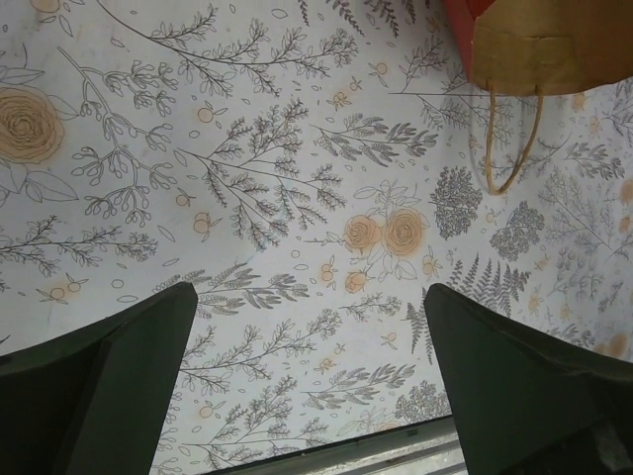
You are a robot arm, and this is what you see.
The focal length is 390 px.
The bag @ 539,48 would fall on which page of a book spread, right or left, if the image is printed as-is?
right
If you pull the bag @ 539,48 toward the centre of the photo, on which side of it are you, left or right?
left
